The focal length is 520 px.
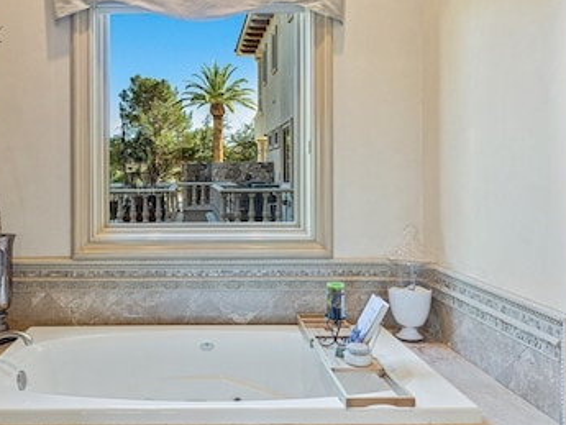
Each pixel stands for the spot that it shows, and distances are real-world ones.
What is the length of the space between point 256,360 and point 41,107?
143 centimetres

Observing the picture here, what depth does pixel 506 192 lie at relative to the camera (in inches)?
72.8

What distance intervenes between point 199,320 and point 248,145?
2.86 feet

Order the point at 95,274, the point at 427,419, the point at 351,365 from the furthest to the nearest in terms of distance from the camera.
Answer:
the point at 95,274 > the point at 351,365 > the point at 427,419

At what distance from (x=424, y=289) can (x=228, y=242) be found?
2.77ft

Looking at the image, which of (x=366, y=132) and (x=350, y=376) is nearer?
(x=350, y=376)

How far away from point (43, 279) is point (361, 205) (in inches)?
57.0

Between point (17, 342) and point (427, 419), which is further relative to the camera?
point (17, 342)

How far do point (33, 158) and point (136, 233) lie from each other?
1.89 feet

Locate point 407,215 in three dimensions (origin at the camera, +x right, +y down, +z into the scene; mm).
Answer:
(534, 8, 2443)

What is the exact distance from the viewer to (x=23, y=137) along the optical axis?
6.98 feet

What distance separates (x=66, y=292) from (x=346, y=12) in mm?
1756

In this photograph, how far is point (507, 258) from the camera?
6.12 feet

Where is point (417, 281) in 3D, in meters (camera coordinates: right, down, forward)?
(0.57, 0.30, 2.45)

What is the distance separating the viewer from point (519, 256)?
71.1 inches

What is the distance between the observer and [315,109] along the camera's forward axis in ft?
7.71

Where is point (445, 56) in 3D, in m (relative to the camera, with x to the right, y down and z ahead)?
(0.64, -0.63, 2.20)

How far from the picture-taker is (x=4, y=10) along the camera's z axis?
6.76 ft

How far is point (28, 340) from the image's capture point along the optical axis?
5.91ft

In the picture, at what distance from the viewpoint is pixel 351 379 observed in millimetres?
1757

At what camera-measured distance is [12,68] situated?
2093mm

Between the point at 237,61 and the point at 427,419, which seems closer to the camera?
the point at 427,419

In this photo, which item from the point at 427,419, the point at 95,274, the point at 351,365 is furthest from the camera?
the point at 95,274
